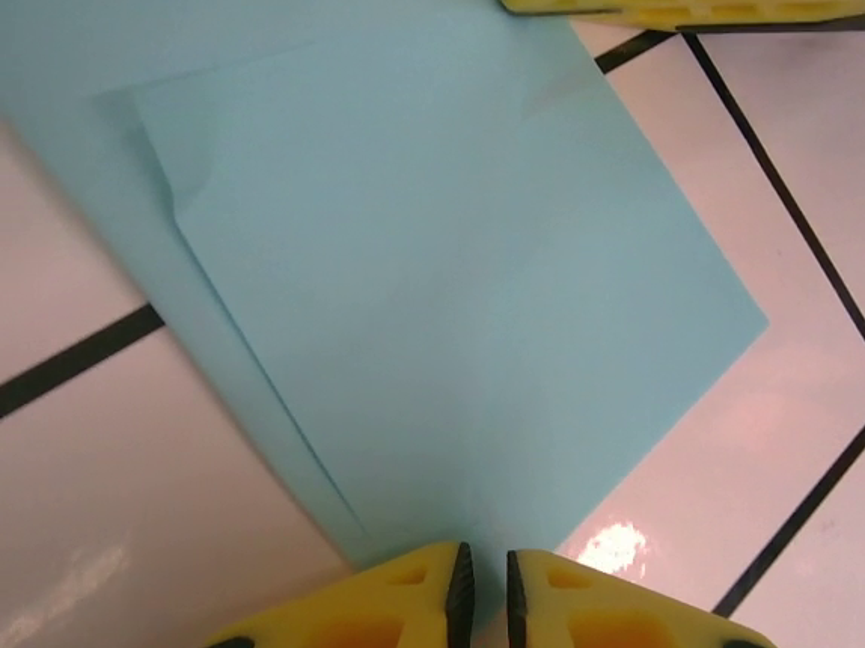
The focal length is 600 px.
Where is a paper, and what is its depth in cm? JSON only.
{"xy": [407, 228], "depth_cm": 10.0}
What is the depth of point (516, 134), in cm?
11.0
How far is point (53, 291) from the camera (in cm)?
8.0
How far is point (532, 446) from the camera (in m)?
0.103
